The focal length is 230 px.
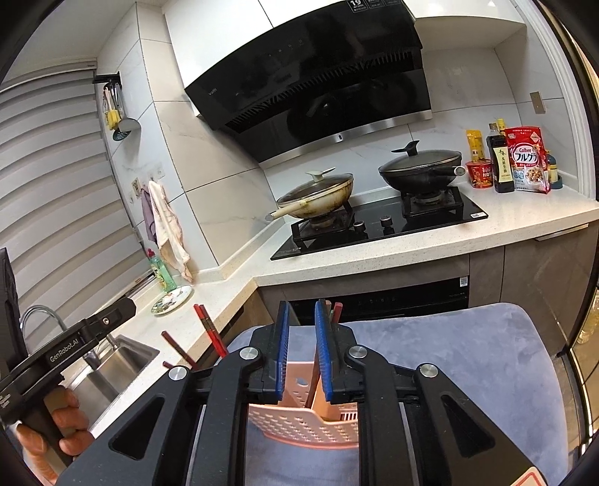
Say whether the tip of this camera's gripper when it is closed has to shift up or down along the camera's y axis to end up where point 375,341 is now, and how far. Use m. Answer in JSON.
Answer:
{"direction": "down", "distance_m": 0.139}

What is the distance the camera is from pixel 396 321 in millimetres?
435

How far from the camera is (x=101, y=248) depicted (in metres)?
0.756

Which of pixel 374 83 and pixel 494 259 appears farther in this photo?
pixel 374 83

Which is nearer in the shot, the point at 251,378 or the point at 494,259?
the point at 251,378

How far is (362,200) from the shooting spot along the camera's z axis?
1.090m

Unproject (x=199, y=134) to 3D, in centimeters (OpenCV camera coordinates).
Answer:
(-42.2, -48.4, 81.0)

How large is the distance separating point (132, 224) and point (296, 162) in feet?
2.955

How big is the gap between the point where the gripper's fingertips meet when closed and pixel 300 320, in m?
0.726

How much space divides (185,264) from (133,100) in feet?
2.460

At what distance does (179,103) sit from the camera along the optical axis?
71.3 cm

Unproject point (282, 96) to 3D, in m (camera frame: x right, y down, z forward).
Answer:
(-0.071, -0.607, 0.760)

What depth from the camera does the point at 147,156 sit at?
0.712 m

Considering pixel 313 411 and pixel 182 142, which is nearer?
pixel 313 411

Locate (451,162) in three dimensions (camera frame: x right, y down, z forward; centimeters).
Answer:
(46.2, -27.3, 56.8)

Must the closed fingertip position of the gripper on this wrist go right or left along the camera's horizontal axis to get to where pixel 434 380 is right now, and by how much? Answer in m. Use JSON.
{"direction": "right", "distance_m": 0.043}

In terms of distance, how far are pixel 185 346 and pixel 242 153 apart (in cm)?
91.9

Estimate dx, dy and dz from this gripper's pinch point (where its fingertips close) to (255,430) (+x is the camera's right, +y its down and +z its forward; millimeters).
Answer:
(-78, 267, 171)

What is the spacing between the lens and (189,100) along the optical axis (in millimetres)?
760

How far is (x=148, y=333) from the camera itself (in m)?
0.633

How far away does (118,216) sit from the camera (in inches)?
33.77

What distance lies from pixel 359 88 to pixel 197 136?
0.682 metres

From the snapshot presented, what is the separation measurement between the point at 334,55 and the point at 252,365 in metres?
0.857

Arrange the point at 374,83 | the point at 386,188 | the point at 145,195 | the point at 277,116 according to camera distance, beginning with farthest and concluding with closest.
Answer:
the point at 386,188, the point at 277,116, the point at 145,195, the point at 374,83

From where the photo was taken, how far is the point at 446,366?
287mm

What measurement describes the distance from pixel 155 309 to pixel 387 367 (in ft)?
3.119

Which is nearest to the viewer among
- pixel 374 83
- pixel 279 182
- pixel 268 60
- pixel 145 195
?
pixel 268 60
